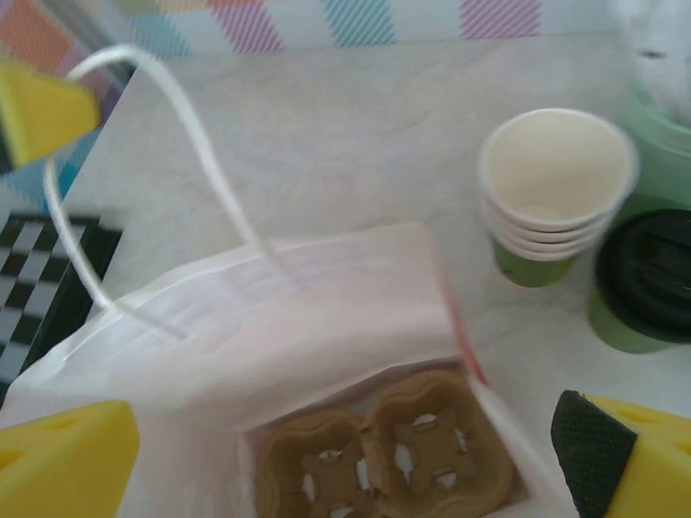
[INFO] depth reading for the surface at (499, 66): 506mm.
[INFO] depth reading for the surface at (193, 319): 223mm.
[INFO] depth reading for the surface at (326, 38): 595mm.
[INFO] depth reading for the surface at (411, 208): 464mm.
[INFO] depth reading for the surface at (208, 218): 548mm.
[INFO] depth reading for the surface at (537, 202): 313mm.
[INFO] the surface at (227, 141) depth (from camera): 595mm.
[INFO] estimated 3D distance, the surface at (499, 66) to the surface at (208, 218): 405mm.
